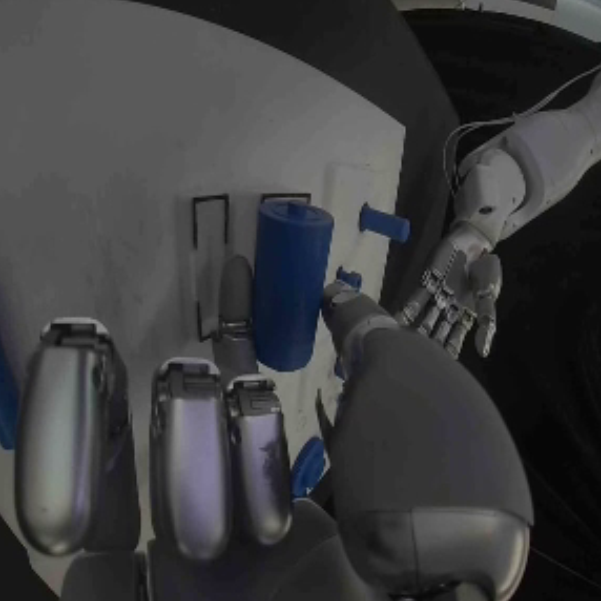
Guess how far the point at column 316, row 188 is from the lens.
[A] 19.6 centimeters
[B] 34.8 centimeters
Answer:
[A]
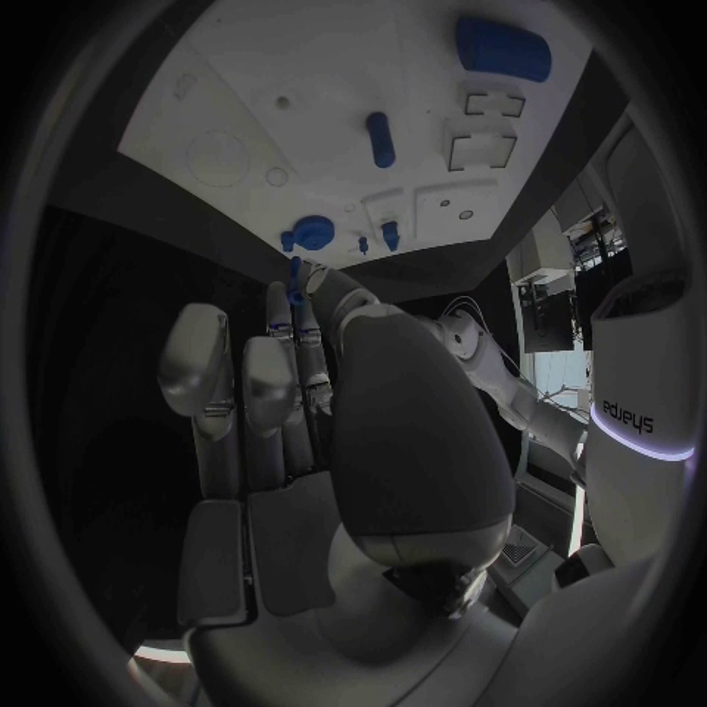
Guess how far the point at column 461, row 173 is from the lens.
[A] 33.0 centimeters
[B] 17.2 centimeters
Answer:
[B]
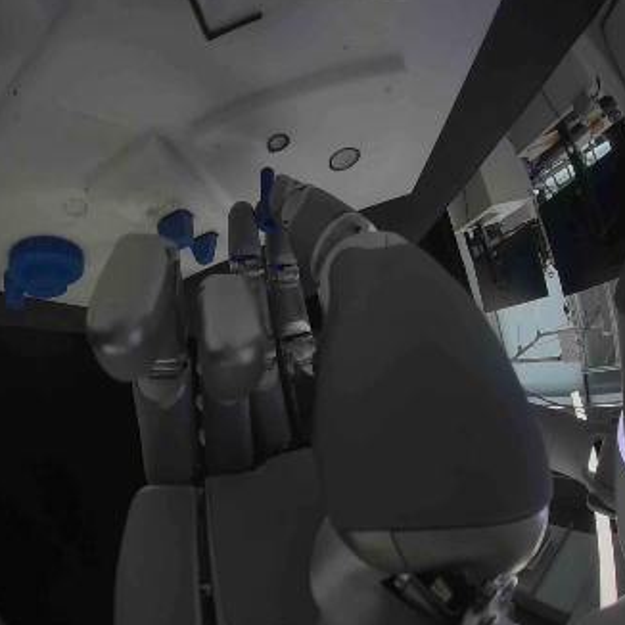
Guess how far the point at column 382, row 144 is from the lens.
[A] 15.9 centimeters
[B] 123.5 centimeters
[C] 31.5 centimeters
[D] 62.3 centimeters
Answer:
[A]
